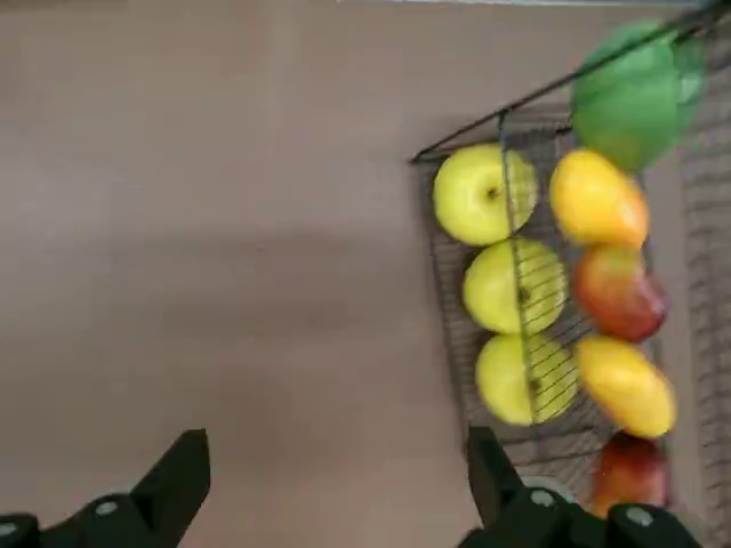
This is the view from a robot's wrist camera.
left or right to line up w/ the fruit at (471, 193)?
right
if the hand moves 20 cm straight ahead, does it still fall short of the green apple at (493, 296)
yes
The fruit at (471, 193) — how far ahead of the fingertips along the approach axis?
approx. 32.5 cm
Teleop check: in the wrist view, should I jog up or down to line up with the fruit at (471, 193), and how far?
up: 10.5 cm
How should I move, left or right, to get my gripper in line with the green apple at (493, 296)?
right
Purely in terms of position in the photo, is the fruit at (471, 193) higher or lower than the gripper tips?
higher
